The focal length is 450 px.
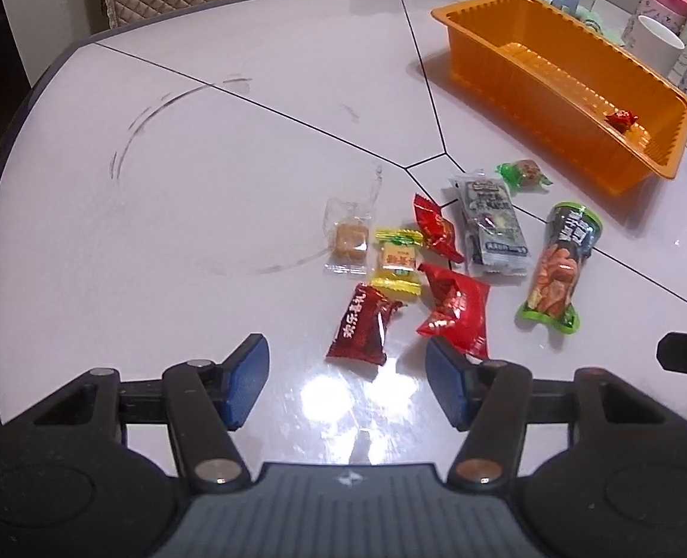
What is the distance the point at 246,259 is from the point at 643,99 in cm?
48.1

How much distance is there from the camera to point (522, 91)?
0.360 meters

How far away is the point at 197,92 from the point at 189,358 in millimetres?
253

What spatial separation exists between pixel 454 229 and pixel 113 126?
29.9 cm

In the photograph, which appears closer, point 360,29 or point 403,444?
point 403,444

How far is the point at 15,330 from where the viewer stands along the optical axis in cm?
24.0

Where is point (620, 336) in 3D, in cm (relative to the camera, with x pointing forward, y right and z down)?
(28.6, 20.6, 4.8)

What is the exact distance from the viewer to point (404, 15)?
0.491 meters

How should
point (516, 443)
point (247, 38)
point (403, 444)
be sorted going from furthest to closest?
1. point (247, 38)
2. point (403, 444)
3. point (516, 443)

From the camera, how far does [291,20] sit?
0.454m

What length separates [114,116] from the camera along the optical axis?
0.347 m

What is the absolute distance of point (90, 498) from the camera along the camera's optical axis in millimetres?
51

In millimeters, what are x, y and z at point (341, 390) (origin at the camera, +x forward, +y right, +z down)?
(252, -1, 64)

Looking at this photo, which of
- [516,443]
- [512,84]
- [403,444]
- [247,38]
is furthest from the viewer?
[247,38]

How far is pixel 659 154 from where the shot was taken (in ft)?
1.109

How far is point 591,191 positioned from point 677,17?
44.8cm

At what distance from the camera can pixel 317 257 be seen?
0.970 ft

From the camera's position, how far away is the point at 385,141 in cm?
35.9

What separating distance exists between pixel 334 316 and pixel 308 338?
0.022m

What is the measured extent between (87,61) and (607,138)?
529mm

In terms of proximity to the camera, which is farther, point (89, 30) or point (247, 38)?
point (89, 30)

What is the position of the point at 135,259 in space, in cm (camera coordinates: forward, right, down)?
(27.8, -14.0, -1.1)

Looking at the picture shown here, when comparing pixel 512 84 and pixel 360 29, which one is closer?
pixel 512 84
